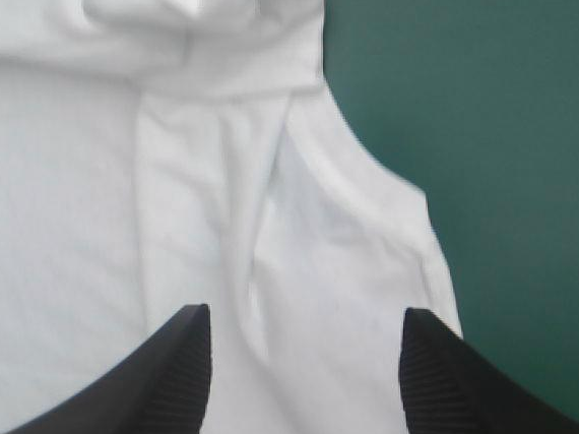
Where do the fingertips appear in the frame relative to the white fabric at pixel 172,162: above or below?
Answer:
below
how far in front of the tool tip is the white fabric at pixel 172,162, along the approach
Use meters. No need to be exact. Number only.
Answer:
0.13
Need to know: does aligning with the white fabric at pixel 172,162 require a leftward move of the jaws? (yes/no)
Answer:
yes
